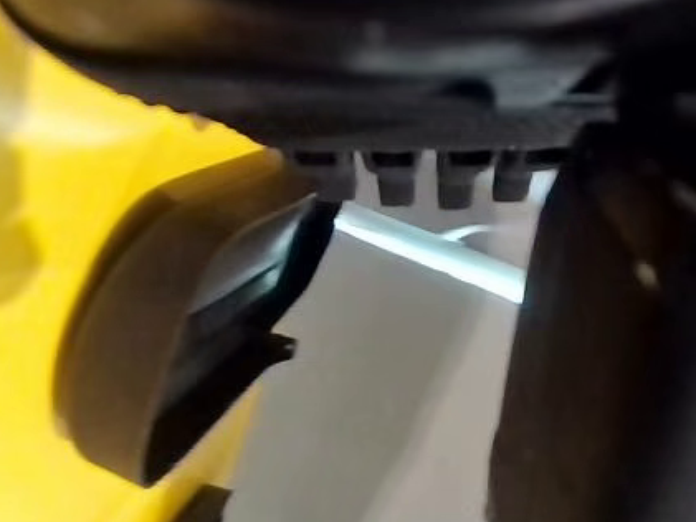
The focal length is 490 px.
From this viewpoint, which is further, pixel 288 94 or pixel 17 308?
pixel 17 308

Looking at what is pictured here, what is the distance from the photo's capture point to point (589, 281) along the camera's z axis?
0.156 ft

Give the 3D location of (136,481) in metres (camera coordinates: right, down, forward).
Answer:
(-0.085, 0.090, 0.225)

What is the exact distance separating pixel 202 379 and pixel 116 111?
0.17 metres

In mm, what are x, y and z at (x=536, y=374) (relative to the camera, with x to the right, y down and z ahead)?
(23, 14, 58)

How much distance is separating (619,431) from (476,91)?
0.132ft

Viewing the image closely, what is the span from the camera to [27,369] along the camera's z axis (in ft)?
0.62

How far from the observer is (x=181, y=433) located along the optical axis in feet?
0.86

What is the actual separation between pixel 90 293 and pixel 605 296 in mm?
197

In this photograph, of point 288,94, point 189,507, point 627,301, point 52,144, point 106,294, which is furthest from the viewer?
point 189,507

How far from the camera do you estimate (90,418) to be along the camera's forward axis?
8.32 inches

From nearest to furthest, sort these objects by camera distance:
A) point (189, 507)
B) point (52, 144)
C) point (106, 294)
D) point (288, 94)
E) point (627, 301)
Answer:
point (627, 301)
point (288, 94)
point (52, 144)
point (106, 294)
point (189, 507)

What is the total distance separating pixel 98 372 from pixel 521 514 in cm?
17.6

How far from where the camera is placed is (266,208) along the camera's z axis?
0.22m

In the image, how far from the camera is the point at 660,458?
0.137ft

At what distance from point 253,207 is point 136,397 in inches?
3.30

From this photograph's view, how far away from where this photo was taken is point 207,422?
0.901 feet

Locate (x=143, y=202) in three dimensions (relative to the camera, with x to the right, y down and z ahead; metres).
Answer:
(-0.077, -0.023, 0.204)

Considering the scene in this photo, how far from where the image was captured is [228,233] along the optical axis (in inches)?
7.74

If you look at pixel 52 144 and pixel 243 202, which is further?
pixel 243 202

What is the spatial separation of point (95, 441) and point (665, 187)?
0.760 ft

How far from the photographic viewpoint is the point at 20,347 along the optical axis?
18.1cm
